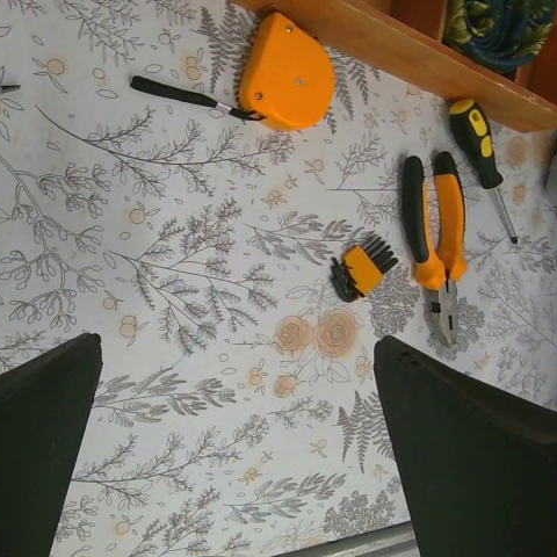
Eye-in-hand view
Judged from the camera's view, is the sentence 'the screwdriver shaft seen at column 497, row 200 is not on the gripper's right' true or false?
false
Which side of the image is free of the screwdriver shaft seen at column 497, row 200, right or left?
left
